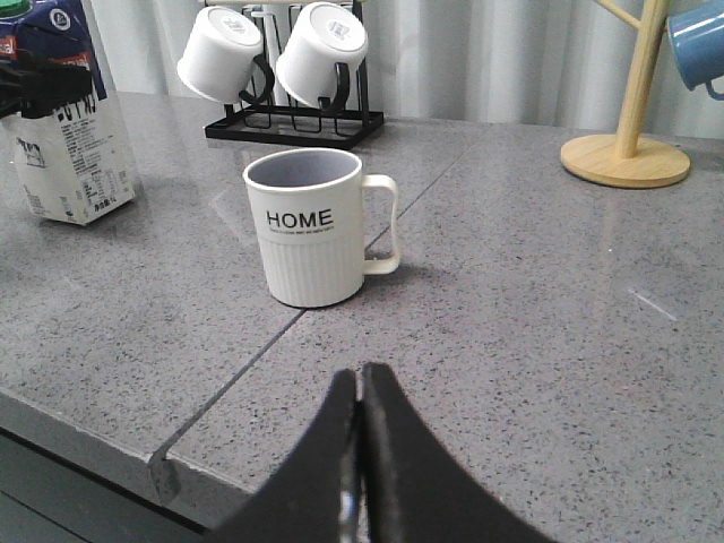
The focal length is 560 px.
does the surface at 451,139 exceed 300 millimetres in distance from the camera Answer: Yes
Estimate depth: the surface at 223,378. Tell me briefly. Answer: From the lens, the surface at 223,378 is about 346 millimetres away.
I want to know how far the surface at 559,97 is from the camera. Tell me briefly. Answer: The estimated depth of the surface at 559,97 from the camera is 755 millimetres.
